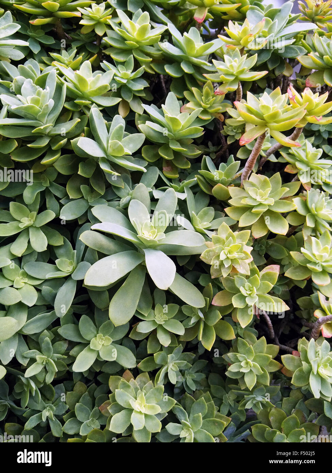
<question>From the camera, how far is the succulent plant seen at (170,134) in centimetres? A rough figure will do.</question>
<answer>42 cm</answer>
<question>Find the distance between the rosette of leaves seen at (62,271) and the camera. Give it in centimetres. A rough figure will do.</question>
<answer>40 cm</answer>
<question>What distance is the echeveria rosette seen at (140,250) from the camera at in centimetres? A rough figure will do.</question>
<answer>39 cm</answer>
